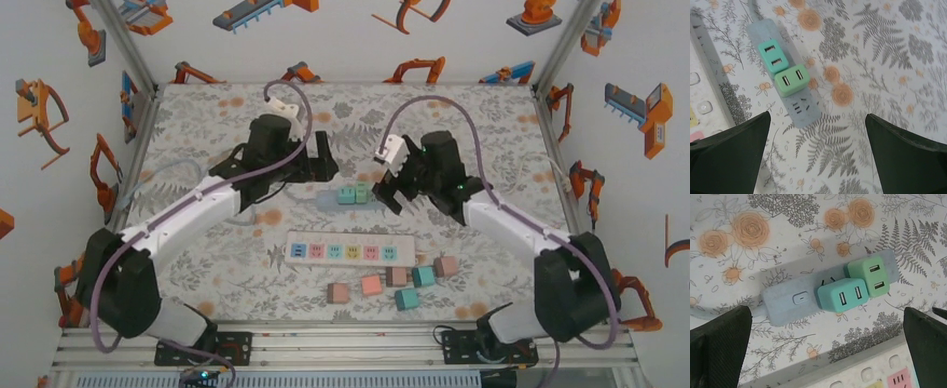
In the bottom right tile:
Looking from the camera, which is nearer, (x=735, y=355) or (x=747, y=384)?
(x=735, y=355)

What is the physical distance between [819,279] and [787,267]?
4.3cm

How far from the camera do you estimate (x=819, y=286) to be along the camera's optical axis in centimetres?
28.1

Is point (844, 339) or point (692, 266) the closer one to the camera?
point (692, 266)

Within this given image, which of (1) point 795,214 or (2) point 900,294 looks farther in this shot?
(2) point 900,294

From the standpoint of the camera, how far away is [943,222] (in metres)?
0.385

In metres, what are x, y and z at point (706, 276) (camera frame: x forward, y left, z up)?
(0.266, 0.118, 0.015)

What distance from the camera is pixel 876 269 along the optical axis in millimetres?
256

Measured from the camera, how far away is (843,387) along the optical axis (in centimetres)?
29.2

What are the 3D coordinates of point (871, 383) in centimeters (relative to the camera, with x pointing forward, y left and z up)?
(30.6, -6.4, -11.1)

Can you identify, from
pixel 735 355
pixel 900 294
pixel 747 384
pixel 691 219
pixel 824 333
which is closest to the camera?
pixel 735 355

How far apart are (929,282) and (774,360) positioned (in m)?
0.252

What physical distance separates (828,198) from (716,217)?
0.451ft

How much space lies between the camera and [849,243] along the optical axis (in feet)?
1.067

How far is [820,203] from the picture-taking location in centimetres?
31.0

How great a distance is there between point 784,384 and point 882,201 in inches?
10.62

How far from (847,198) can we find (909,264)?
5.22 inches

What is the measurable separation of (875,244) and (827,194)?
0.309ft

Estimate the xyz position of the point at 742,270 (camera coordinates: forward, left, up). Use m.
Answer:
(0.278, 0.084, 0.023)

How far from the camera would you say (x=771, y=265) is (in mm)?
290

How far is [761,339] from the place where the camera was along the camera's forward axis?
0.288 meters

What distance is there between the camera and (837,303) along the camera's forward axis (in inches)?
9.46

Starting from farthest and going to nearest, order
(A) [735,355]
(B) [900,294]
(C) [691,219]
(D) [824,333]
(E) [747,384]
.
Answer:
(B) [900,294], (D) [824,333], (E) [747,384], (C) [691,219], (A) [735,355]
